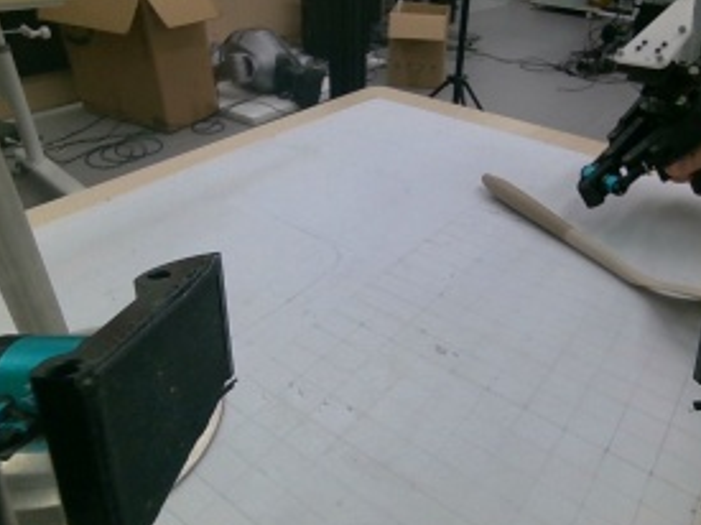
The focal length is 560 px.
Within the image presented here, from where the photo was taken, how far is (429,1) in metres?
3.329

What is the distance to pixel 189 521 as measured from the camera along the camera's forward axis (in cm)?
26.3

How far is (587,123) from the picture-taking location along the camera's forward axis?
96.83 inches

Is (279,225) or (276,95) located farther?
(276,95)

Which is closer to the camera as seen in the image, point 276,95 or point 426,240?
point 426,240

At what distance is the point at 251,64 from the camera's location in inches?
100.23

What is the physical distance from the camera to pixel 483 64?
3.275 meters

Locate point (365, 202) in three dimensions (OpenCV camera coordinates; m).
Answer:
(0.016, -0.056, 0.519)

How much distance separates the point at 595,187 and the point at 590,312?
126mm

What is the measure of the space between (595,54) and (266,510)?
3.611 meters

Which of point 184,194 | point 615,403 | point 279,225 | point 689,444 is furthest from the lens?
point 184,194

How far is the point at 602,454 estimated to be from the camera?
28.4 centimetres

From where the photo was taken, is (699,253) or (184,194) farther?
(184,194)

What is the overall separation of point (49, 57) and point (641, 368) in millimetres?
2660

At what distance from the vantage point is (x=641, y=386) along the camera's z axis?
0.325m

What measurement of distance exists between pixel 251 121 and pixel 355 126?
177.6cm

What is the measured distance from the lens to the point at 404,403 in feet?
1.042

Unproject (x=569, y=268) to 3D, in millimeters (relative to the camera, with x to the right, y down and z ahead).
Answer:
(176, 5, 429)

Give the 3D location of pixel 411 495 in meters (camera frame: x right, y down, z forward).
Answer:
(0.030, 0.114, 0.269)

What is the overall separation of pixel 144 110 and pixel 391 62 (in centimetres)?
120.6

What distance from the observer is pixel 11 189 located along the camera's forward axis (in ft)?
0.789

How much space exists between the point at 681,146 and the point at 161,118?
85.19 inches

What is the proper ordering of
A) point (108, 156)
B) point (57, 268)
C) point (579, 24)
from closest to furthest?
point (57, 268), point (108, 156), point (579, 24)
